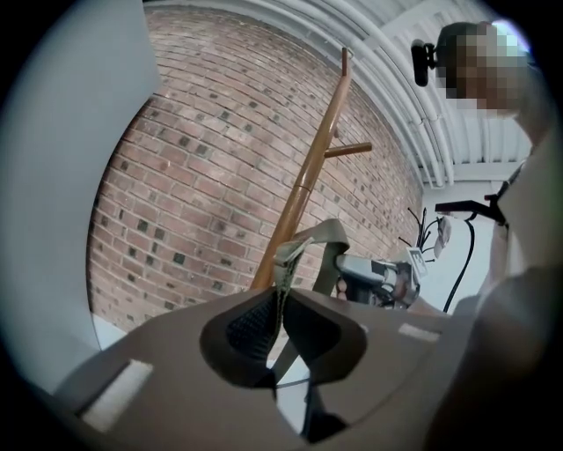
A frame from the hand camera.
- the surface at (240, 215) camera depth: 49.3 cm
- direct distance the surface at (211, 123)–the surface at (254, 131): 17.5 cm
- estimated 3D distance, the pole at (303, 186) to the surface at (329, 245): 9.8 cm
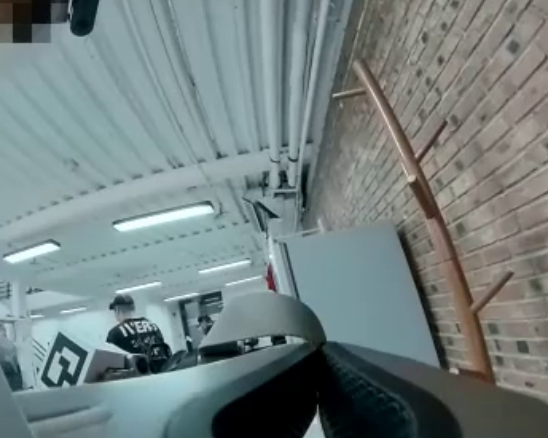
- the coat rack at (437, 238) camera depth: 32.7 cm
- direct distance the coat rack at (437, 238)–the surface at (491, 160): 37.8 cm
- estimated 3D distance, the surface at (239, 126) to the surface at (399, 18): 178.0 cm
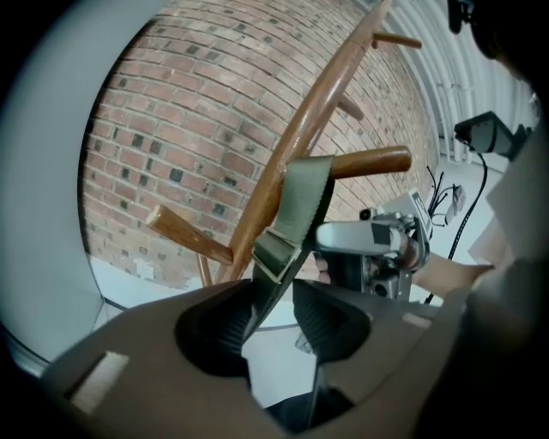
- the surface at (281, 148) camera depth: 10.7 cm
- direct distance the surface at (364, 262)–the surface at (394, 216): 6.8 cm
- estimated 3D distance, the surface at (363, 123) to the surface at (334, 203): 41.7 cm
